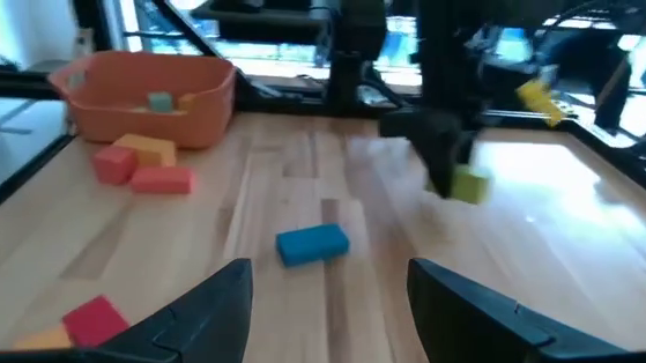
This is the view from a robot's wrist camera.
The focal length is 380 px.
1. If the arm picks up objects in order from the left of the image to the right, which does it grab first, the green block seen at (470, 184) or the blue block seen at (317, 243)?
the blue block
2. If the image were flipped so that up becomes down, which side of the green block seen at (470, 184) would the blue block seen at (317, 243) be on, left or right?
left
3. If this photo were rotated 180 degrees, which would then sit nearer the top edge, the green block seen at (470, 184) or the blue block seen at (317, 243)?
the blue block
